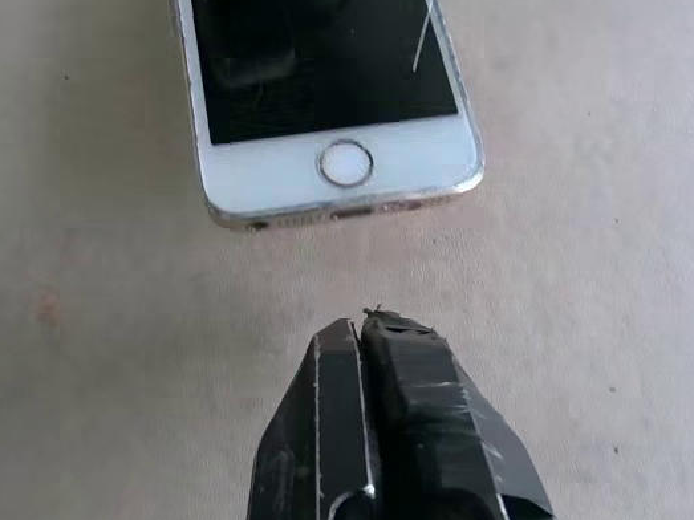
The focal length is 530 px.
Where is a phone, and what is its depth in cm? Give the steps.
Position in the image: (331, 109)
Edges: (190, 105), (457, 68)
Apparent span = √((457 - 190)² + (105 - 68)²) = 270 px
Actual span ≈ 6.3 cm
Distance from the camera = focal length · actual span / apparent span = 530 · 6.3 / 270 = 12.4 cm
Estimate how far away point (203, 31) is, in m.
0.116
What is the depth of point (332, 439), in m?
0.060
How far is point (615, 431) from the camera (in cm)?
11.8
